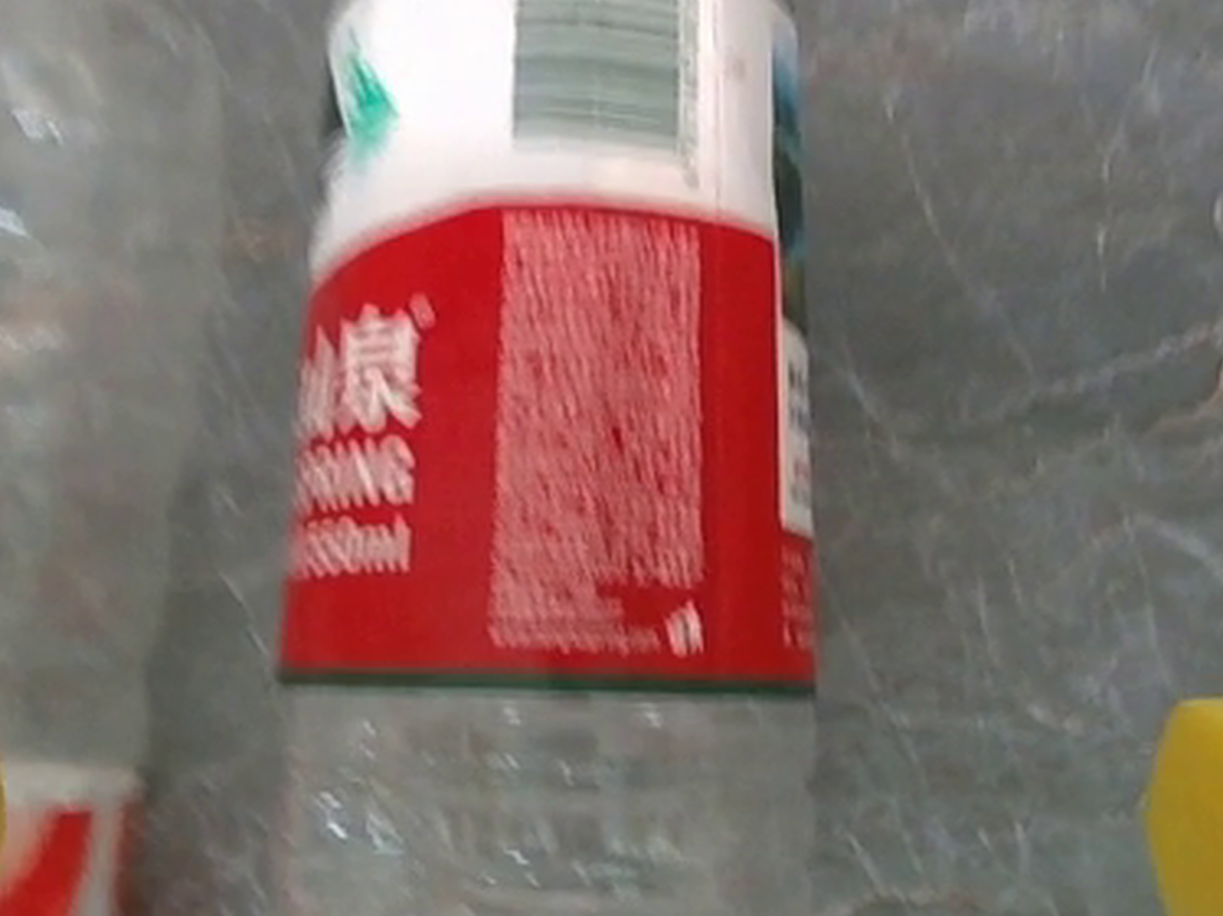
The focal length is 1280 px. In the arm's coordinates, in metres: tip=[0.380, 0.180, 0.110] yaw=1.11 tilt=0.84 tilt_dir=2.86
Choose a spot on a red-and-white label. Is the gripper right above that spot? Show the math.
Red-and-white label: pixel (551, 482)
Going straight down, the gripper lands at: (648, 762)
Gap right in the picture ~ -0.009 m
Gap up in the picture ~ 0.028 m
Picture right, in the arm's axes = (cos(yaw), sin(yaw)) = (cos(1.11), sin(1.11)) = (0.445, 0.896)
Picture up, in the arm's axes = (-sin(yaw), cos(yaw)) = (-0.896, 0.445)
Move = gap right * picture right + gap up * picture up = -0.009 * (0.445, 0.896) + 0.028 * (-0.896, 0.445) = (-0.029, 0.004) m
Target = tip + move = (0.380, 0.180) + (-0.029, 0.004) = (0.351, 0.184) m
Distance to move = sqrt((-0.029)**2 + 0.004**2) = 0.029 m
Lined up (within 0.02 m)? 0.029 >= 0.02, so no
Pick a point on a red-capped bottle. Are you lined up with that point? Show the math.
Red-capped bottle: pixel (544, 639)
Going straight down, the gripper lands at: (648, 762)
Gap right in the picture ~ -0.010 m
Gap up in the picture ~ 0.012 m
Picture right, in the arm's axes = (cos(yaw), sin(yaw)) = (cos(1.11), sin(1.11)) = (0.445, 0.896)
Picture up, in the arm's axes = (-sin(yaw), cos(yaw)) = (-0.896, 0.445)
Move = gap right * picture right + gap up * picture up = -0.010 * (0.445, 0.896) + 0.012 * (-0.896, 0.445) = (-0.015, -0.004) m
Target = tip + move = (0.380, 0.180) + (-0.015, -0.004) = (0.365, 0.176) m
Distance to move = sqrt((-0.015)**2 + (-0.004)**2) = 0.016 m
Lined up (within 0.02 m)? 0.016 < 0.02, so yes
